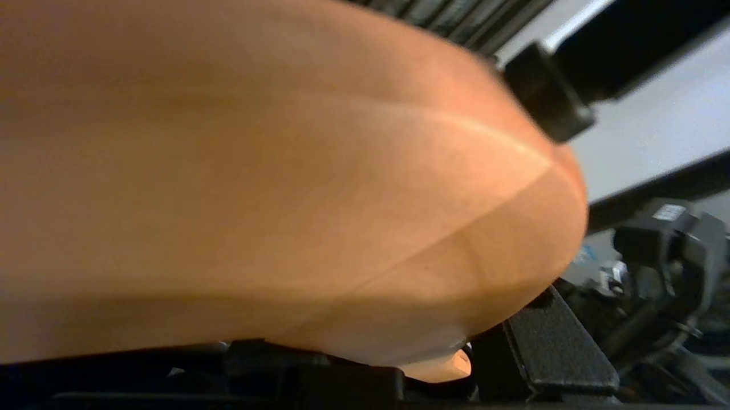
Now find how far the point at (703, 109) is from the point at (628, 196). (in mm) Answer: 333
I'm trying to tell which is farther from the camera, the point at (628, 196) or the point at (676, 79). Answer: point at (628, 196)
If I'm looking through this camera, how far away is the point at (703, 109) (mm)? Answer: 1107
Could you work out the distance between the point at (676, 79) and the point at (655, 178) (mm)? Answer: 312
